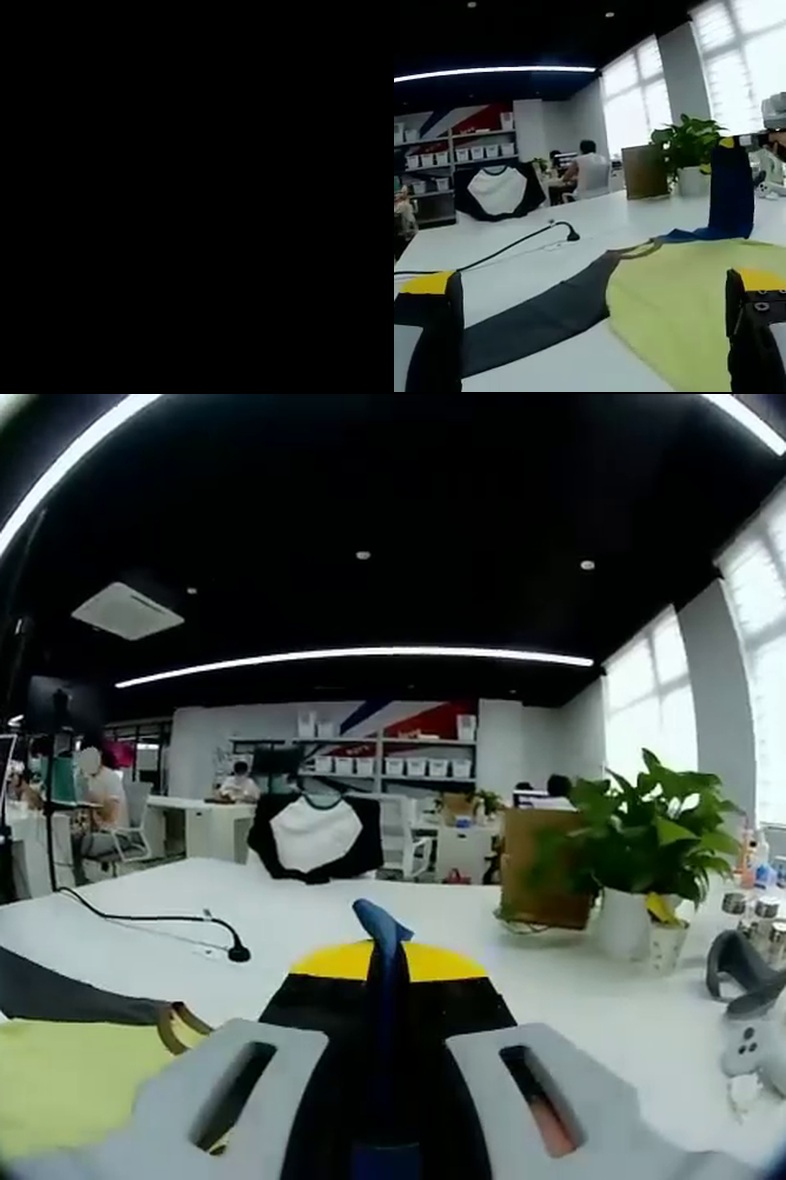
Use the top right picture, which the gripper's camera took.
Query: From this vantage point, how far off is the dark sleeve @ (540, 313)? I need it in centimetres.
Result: 35.0 cm
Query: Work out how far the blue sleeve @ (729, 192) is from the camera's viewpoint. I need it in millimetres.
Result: 514 mm
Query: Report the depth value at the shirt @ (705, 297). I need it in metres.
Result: 0.320 m
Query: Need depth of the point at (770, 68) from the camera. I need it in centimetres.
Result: 172.8 cm
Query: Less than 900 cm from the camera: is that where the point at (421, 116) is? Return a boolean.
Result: True
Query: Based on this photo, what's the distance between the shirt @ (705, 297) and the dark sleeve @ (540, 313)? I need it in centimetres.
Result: 24.8 cm
